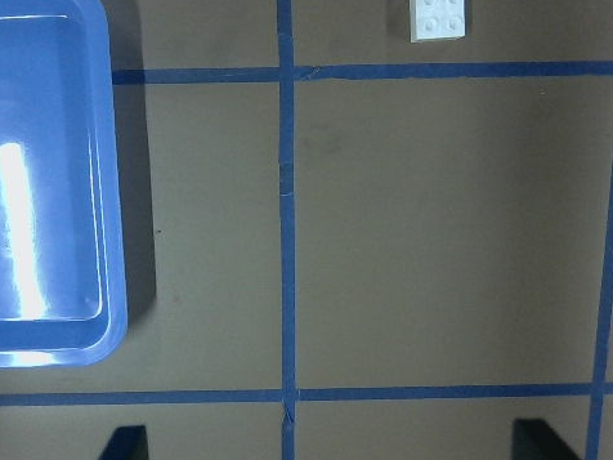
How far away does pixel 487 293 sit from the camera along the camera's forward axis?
0.454 metres

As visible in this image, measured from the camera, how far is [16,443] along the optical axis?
1.510 feet

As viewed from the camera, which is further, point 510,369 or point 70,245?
point 510,369

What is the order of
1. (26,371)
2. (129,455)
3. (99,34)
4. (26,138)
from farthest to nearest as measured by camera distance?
(26,371) → (26,138) → (99,34) → (129,455)

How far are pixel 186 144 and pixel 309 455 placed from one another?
0.849 feet

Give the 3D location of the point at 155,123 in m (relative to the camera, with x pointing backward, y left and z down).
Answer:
(-0.416, 0.106, -0.075)

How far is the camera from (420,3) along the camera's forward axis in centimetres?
39.0

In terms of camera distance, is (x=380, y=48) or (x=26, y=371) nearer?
(x=380, y=48)

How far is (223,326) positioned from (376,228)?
0.445 ft

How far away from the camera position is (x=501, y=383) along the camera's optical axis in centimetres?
46.9

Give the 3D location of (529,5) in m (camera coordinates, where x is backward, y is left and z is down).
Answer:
(-0.413, -0.153, -0.153)

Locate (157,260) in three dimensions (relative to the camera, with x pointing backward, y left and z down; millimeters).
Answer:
(-436, 109, 23)

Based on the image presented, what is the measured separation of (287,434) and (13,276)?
0.785ft

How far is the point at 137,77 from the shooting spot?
0.409 meters

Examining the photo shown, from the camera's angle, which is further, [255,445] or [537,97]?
[255,445]

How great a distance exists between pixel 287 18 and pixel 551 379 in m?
0.335

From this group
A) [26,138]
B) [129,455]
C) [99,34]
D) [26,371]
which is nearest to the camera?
[129,455]

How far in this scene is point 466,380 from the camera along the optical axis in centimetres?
46.8

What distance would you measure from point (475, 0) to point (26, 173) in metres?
0.335

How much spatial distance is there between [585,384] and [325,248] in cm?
23.0

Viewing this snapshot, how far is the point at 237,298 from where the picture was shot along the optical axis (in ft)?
1.460

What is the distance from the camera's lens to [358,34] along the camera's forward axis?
1.349 feet

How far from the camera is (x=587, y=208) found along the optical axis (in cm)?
44.4
